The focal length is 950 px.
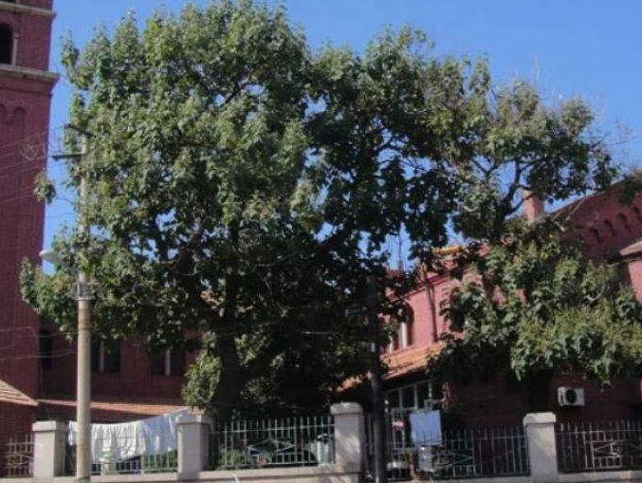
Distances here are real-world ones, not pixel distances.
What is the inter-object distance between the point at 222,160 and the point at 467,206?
5.99 meters

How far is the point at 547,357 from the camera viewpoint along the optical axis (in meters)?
19.4

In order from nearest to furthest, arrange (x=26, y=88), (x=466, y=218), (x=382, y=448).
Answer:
(x=382, y=448)
(x=466, y=218)
(x=26, y=88)

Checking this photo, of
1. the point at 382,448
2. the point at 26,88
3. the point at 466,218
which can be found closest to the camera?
the point at 382,448

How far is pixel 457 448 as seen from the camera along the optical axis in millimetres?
20584

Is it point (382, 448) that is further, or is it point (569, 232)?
point (569, 232)

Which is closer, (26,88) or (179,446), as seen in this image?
(179,446)

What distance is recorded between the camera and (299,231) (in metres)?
19.9

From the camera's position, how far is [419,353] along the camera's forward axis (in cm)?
3160

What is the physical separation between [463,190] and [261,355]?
624 centimetres

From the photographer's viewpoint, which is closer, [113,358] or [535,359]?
[535,359]

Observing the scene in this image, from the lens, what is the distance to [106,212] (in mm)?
19442

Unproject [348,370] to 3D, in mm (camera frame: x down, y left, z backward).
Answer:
(3411, -729, -25254)

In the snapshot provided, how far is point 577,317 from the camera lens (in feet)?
64.4

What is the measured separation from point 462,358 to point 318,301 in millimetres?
3595

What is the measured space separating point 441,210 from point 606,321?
14.6 ft

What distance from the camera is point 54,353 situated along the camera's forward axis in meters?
36.1

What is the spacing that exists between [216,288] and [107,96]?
16.7 ft

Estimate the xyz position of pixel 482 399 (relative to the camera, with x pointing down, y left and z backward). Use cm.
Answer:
(427, -438, -2594)

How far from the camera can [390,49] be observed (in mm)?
21864

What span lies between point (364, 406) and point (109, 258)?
872 cm

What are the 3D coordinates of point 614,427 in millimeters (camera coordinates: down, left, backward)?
(4557, -7193, -23451)

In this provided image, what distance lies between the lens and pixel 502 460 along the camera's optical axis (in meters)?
19.9
